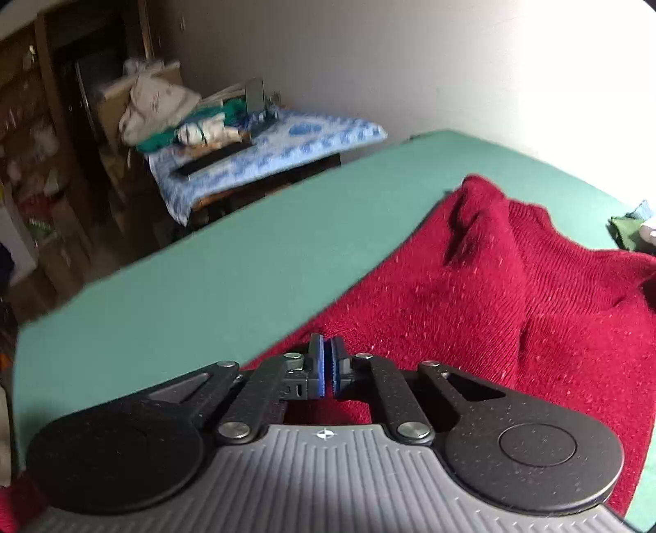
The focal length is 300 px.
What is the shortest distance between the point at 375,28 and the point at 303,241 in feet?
1.893

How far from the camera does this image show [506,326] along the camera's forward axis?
0.159 m

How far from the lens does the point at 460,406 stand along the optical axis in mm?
64

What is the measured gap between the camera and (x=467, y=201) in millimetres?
267

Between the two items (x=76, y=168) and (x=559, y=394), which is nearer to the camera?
(x=559, y=394)

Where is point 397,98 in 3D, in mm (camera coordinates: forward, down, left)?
(597, -374, -160)

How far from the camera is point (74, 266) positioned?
54.52 inches

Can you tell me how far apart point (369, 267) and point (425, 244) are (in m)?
0.051

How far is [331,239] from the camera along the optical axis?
0.289 m

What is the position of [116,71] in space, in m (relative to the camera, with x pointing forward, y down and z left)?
(2.141, -2.038, 2.199)

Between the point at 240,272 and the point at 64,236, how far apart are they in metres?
1.995

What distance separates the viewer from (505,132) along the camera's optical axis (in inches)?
17.95

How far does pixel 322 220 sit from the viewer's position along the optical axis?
0.316 meters

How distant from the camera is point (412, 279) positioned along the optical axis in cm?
20.6

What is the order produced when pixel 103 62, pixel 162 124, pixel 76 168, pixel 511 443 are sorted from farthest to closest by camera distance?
1. pixel 103 62
2. pixel 76 168
3. pixel 162 124
4. pixel 511 443

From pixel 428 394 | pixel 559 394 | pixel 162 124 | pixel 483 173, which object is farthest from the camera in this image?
pixel 162 124

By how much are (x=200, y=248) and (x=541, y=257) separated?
33.9cm

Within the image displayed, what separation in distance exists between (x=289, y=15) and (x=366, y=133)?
0.500 m

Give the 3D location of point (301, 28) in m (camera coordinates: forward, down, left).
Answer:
(0.669, -0.669, 0.069)

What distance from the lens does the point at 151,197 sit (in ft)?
3.418

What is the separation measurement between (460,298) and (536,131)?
45.1 centimetres

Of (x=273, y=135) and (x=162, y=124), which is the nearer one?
(x=273, y=135)
